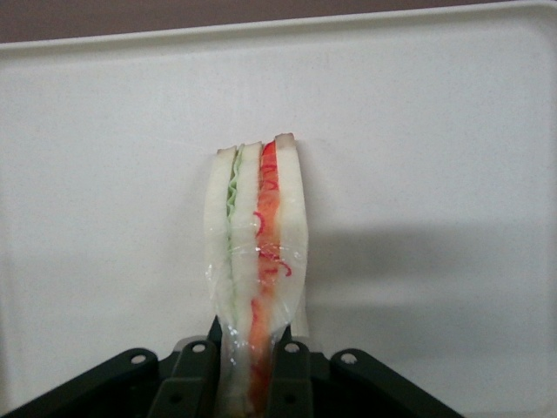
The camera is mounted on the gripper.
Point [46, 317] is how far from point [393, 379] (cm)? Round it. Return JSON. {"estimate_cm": 22}
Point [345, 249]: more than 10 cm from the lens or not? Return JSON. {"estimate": true}
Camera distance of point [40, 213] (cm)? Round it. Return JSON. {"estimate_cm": 22}
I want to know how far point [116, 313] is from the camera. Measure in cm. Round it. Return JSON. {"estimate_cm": 22}
